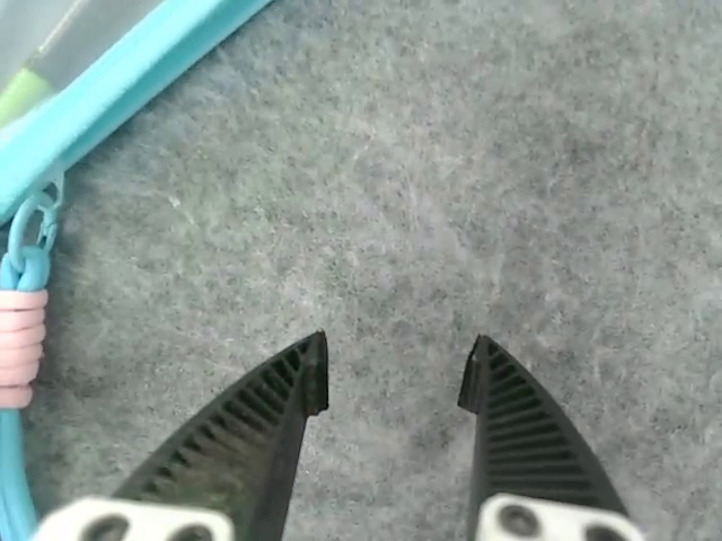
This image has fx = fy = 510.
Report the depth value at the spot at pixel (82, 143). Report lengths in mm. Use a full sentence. The distance from the camera to the spot at pixel (82, 143) is 145 mm.
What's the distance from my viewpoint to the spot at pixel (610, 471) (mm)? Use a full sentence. In this image, the depth of the spot at pixel (610, 471) is roughly 171 mm.
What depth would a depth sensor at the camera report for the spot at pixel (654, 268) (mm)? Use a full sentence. The estimated depth of the spot at pixel (654, 268) from the camera is 181 mm.
